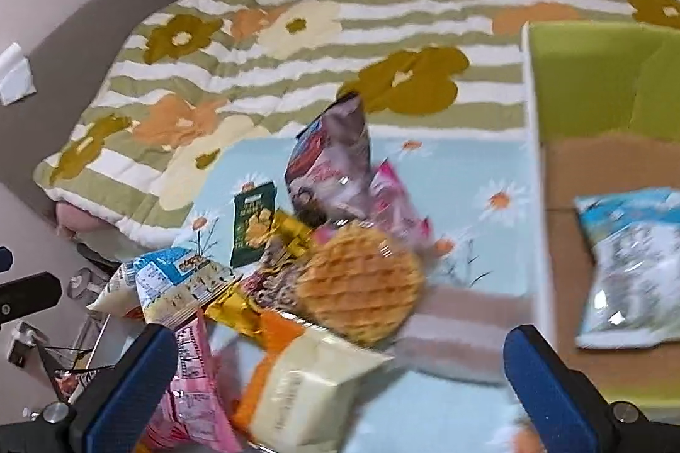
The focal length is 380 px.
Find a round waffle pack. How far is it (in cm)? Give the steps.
Location: (360, 284)
Endpoints: (311, 256), (414, 310)
Span in pixels = √((414 - 311)² + (310 - 256)²) = 116 px
Physical span ≈ 8.5 cm
Depth = focal length · physical span / span in pixels = 380 · 8.5 / 116 = 27.8 cm
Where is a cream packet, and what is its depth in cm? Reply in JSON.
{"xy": [306, 404], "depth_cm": 22.2}
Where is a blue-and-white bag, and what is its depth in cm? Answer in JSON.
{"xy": [640, 268], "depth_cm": 20.4}
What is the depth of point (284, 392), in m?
0.227
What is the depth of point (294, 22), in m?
1.098
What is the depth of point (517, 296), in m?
0.253
